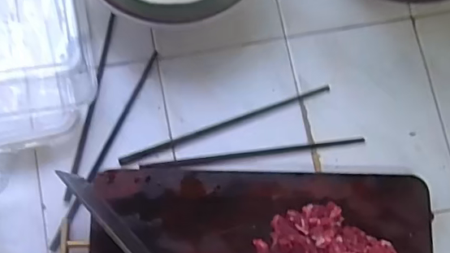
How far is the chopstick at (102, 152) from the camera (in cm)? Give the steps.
Edges: (156, 52), (50, 250)
Actual size ≈ 24.4 cm
Size in pixels = √((156 − 50)² + (250 − 52)²) = 225 px
Focal length ≈ 500 px
Depth = focal length × actual size ÷ size in pixels = 500 × 24.4 ÷ 225 = 54.2 cm
